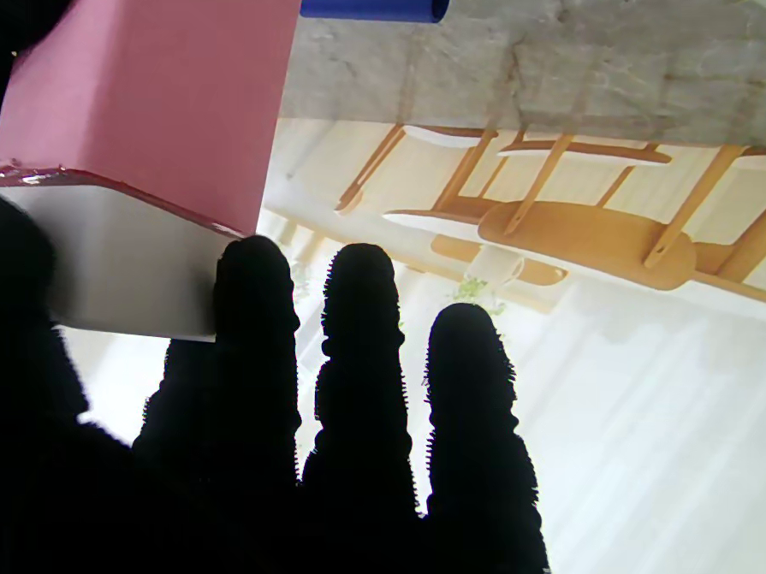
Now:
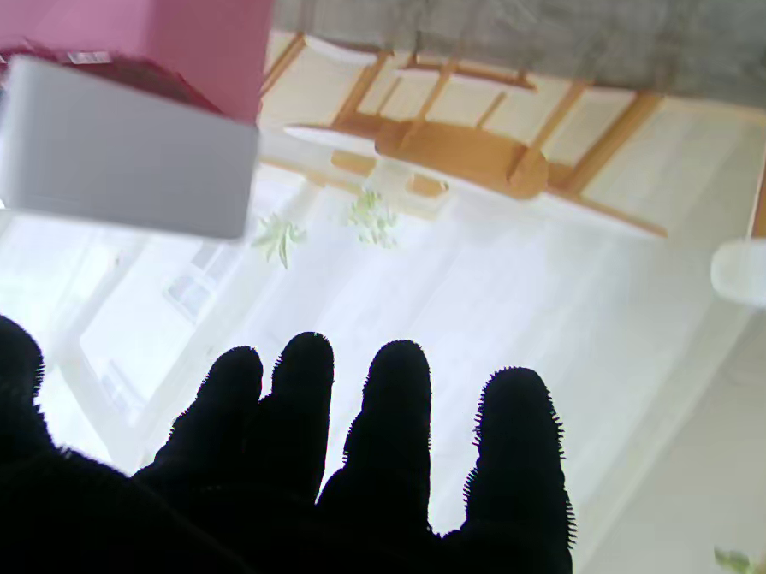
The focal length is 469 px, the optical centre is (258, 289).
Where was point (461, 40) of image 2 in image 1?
[571, 116]
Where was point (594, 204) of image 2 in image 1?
[764, 293]
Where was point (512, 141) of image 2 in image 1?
[643, 220]
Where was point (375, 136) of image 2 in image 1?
[479, 220]
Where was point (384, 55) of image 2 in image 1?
[488, 136]
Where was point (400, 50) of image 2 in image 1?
[504, 130]
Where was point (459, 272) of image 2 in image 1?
[583, 373]
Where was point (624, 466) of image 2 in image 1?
out of view
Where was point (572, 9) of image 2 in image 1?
[697, 73]
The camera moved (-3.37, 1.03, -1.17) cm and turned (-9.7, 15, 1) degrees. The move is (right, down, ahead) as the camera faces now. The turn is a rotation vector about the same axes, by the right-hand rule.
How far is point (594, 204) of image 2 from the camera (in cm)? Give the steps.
Same point in image 1: (764, 293)
Lens distortion: too large to triangulate
Depth by eye ≈ 37.5 cm
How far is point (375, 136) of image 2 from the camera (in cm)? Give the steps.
Same point in image 1: (479, 220)
Lens distortion: small
With the camera's turn undone = (479, 220) rotated by (9.7, -15, -1) degrees = (346, 142)
Shift in x = 346 - 375 = -29 px
Pixels from centre = 346 - 258 = 88 px
Depth = (focal length * move right - pixels from centre * move ahead) / shift = (469 * (-3.37) - 88 * (-1.17)) / (-29) = (-1580.53 - (-102.96)) / (-29) = -1477.57 / (-29) = 51.0 cm
